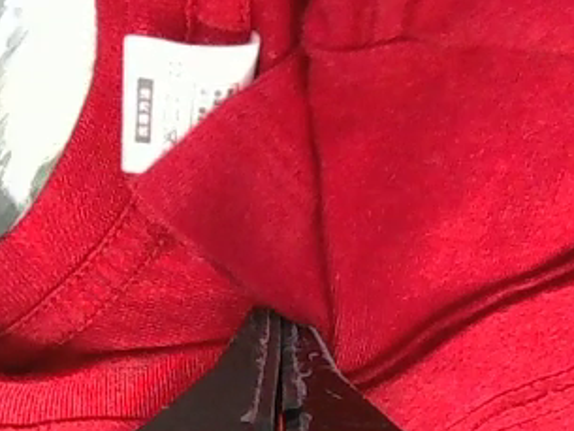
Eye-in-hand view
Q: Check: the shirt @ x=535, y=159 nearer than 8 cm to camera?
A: No.
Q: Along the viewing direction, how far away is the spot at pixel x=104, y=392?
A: Roughly 0.154 m from the viewpoint.
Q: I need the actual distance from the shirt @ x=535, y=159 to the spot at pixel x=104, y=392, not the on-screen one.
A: roughly 0.100 m
